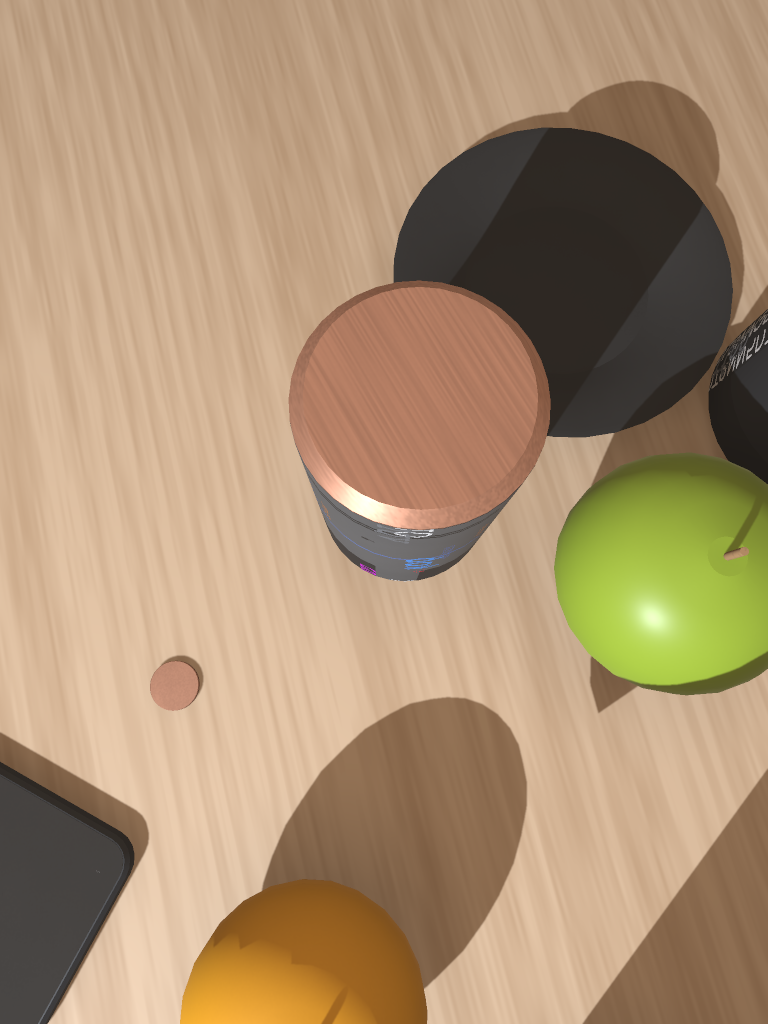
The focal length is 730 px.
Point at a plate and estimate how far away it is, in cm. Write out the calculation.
Pixel: (581, 267)
Opposite edges: (461, 154), (694, 386)
Size in the image = √((694 - 461)² + (386 - 154)²) = 329 px
True size ≈ 14.0 cm
Distance = focal length × true size / size in the image = 730 × 14.0 / 329 = 31.1 cm
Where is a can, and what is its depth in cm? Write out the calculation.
Pixel: (416, 423)
Opposite edges: (307, 340), (508, 500)
Size in the image = √((508 - 307)² + (500 - 340)²) = 257 px
True size ≈ 6.4 cm
Distance = focal length × true size / size in the image = 730 × 6.4 / 257 = 18.2 cm
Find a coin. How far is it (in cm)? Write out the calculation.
Pixel: (174, 685)
Opposite edges: (150, 686), (199, 686)
Size in the image = 199 - 150 = 49 px
True size ≈ 1.9 cm
Distance = focal length × true size / size in the image = 730 × 1.9 / 49 = 28.3 cm
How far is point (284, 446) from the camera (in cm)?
30.4
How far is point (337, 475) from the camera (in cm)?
17.5
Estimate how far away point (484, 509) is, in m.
0.177
